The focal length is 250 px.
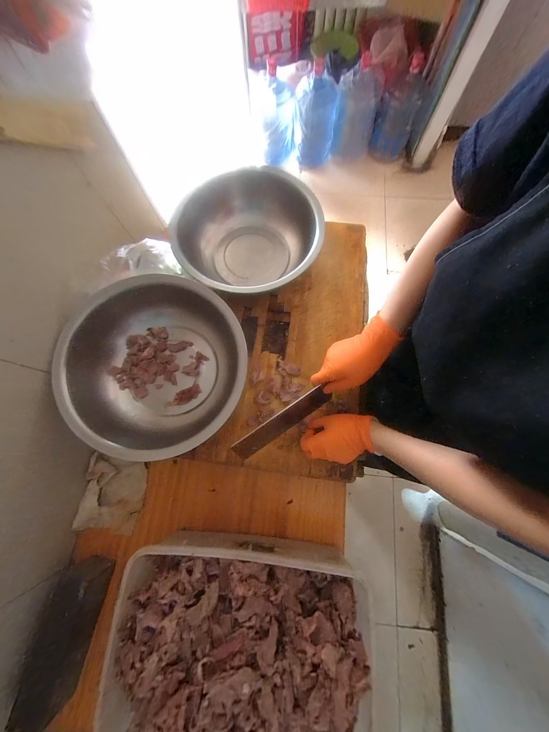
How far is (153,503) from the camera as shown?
1.887ft

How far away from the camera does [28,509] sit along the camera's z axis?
56.7 centimetres

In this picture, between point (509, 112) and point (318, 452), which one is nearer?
point (509, 112)

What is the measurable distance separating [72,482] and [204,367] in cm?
45.3

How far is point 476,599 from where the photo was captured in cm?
88.1

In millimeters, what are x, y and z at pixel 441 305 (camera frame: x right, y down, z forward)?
(187, -67, 276)

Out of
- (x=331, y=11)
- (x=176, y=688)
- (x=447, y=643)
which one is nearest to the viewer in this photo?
(x=176, y=688)

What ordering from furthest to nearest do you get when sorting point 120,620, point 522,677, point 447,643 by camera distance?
point 447,643 > point 522,677 > point 120,620

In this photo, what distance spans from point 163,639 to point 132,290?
602 millimetres

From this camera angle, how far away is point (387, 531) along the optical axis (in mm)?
1208

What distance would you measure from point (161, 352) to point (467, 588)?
1.362 meters

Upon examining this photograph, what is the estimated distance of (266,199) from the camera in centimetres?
64.4

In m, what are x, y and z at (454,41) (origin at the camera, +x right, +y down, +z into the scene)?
(0.883, -1.594, 1.212)

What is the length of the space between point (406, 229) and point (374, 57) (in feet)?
2.997

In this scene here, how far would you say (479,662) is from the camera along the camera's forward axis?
2.887 feet

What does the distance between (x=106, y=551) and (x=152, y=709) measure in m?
0.314

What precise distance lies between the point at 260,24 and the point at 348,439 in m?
2.459

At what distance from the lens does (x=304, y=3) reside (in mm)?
1158

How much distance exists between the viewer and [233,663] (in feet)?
1.159

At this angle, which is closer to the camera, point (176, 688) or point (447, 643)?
point (176, 688)

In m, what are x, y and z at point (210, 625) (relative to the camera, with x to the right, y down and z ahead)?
(-0.101, 0.412, 0.392)

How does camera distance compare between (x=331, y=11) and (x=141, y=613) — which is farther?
(x=331, y=11)

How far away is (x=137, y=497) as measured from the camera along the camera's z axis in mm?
573
